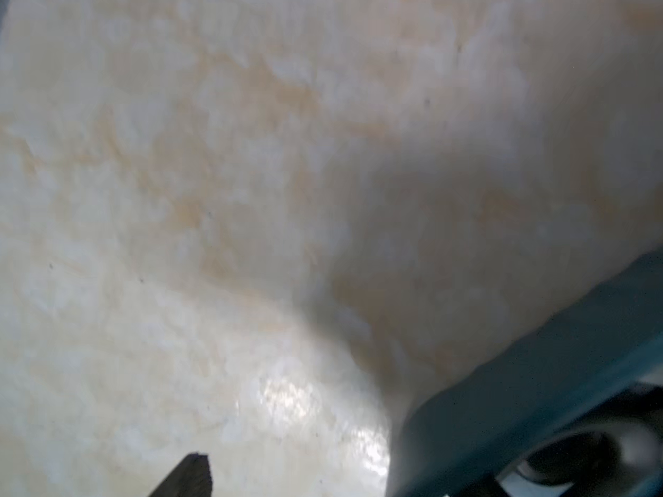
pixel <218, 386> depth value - 155 mm
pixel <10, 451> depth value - 177 mm
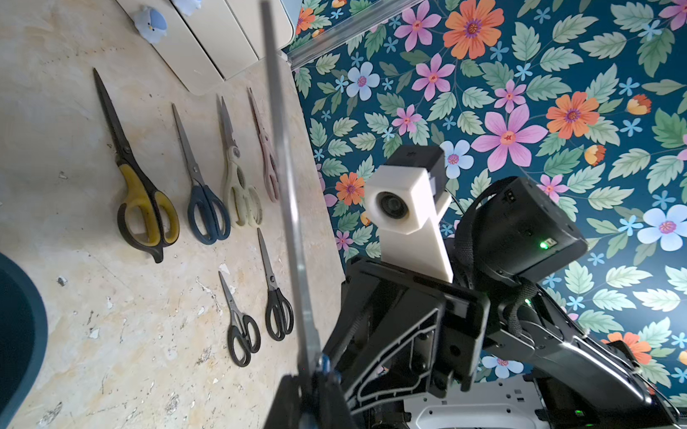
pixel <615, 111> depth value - 667 mm
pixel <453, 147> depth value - 751 mm
